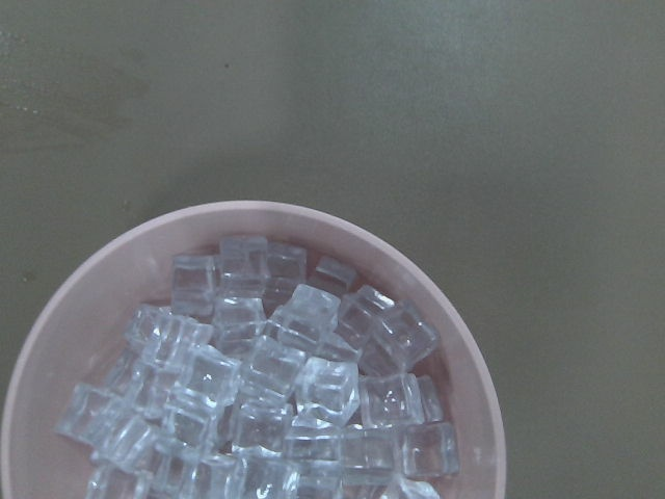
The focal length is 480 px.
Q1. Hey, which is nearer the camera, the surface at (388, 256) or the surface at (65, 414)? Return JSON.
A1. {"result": "surface at (388, 256)"}

